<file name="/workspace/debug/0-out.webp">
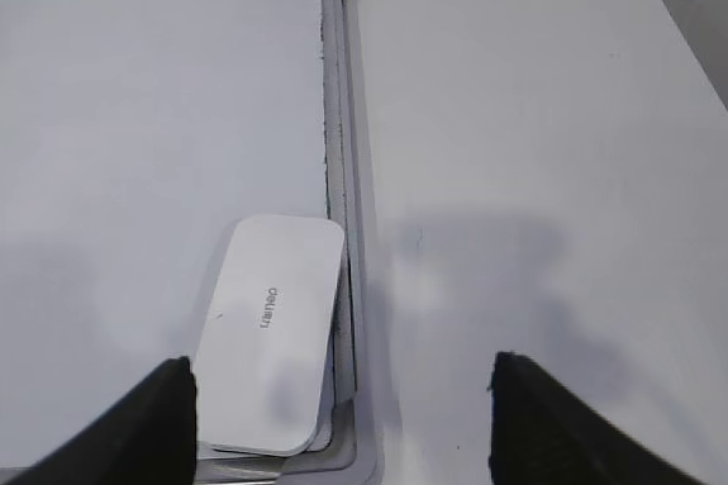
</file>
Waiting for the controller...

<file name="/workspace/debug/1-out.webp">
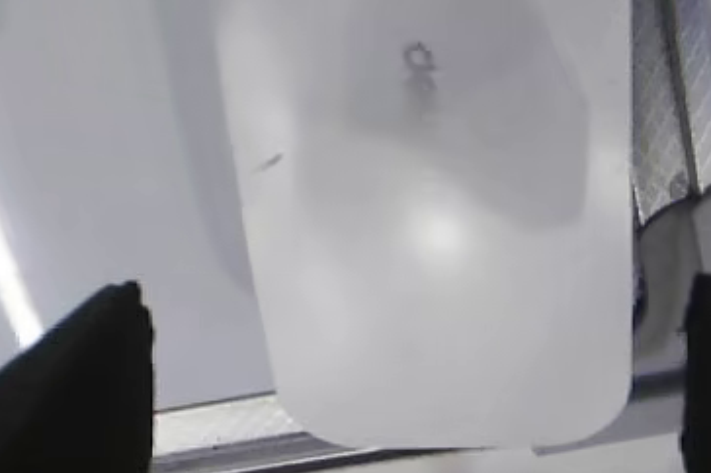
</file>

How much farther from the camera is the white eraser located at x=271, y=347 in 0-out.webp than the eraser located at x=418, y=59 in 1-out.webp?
0.151 m.

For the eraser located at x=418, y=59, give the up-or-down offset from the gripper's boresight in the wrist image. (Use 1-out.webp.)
0.027 m up.

